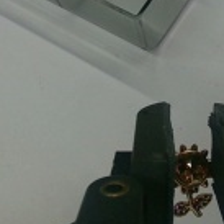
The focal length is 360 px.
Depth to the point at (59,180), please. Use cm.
19.7 cm

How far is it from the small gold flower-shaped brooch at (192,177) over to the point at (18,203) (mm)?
134 mm

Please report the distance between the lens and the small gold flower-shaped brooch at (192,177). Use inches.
3.4 in

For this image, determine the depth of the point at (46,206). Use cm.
19.3 cm

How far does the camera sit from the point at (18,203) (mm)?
198 mm

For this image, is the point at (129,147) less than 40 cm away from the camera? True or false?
true

